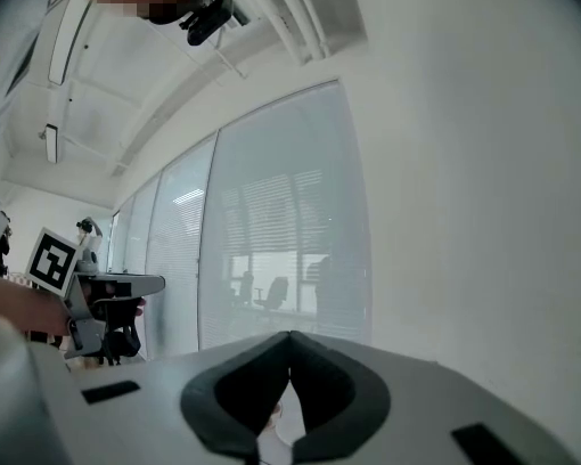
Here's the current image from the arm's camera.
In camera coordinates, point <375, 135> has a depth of 74 centimeters.
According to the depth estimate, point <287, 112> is 103 centimeters from the camera.
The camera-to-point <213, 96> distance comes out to 162 centimeters.
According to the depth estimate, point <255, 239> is 92 centimeters from the camera.
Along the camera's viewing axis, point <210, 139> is 137 centimeters out.
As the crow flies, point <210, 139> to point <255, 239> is 112 centimeters.
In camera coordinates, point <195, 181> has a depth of 132 centimeters.
